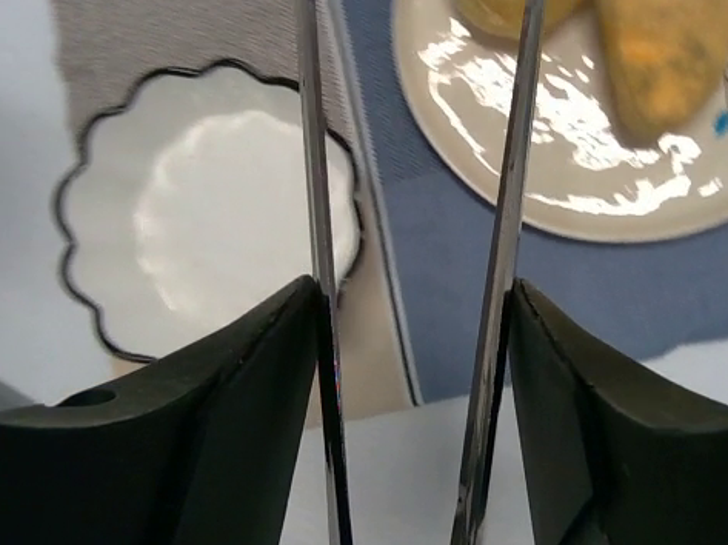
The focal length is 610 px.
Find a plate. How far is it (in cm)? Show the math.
Location: (183, 203)
Opposite edges: (57, 219), (306, 201)
Size in the image = sqrt((306 - 57)^2 + (219 - 201)^2) = 250 px
Real size ≈ 11.0 cm
Depth = focal length * real size / size in the image = 610 * 11.0 / 250 = 26.8 cm
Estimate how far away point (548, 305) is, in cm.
12.4
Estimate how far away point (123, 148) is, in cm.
28.0
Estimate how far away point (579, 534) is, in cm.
7.6
